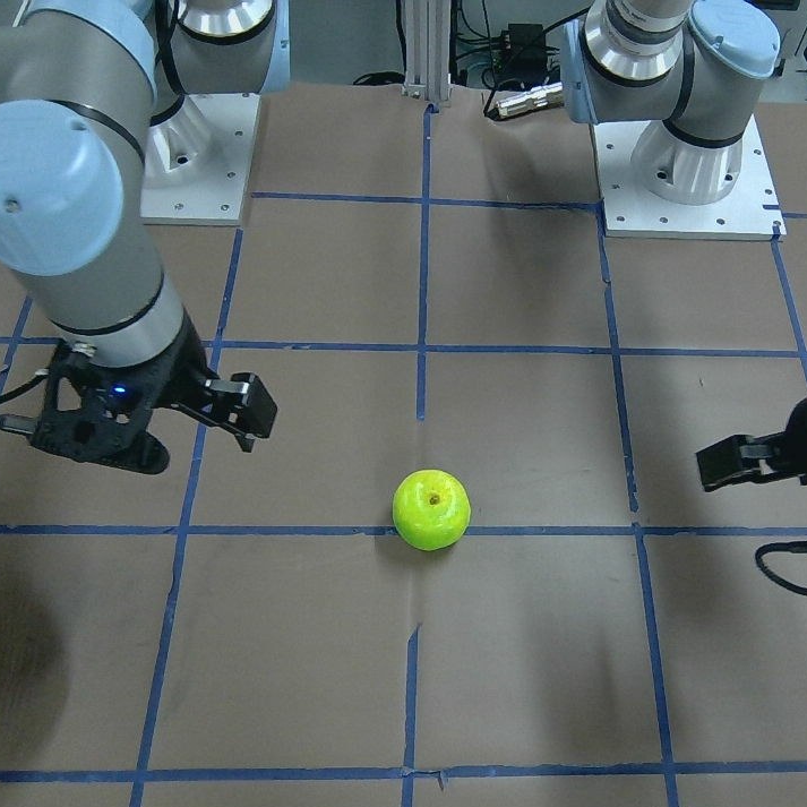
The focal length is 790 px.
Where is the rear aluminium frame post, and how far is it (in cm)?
(427, 77), 116.1 cm
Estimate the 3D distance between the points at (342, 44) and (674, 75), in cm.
164.3
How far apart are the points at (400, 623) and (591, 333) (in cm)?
42.8
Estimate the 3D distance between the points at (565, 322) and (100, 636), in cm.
62.8
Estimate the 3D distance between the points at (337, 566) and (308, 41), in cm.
195.2
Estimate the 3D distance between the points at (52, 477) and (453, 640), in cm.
47.5
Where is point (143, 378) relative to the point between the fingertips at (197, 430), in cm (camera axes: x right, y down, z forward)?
2.6, -3.7, -16.8
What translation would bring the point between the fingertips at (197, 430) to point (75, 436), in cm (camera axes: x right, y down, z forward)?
-1.2, 0.0, -17.9
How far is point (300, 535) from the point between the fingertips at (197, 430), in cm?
20.8
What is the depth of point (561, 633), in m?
0.80
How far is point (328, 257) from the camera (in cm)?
103.1
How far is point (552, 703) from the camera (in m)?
0.77
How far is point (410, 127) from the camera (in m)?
1.15
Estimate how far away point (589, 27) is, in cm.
89.6
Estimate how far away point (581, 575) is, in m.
0.84
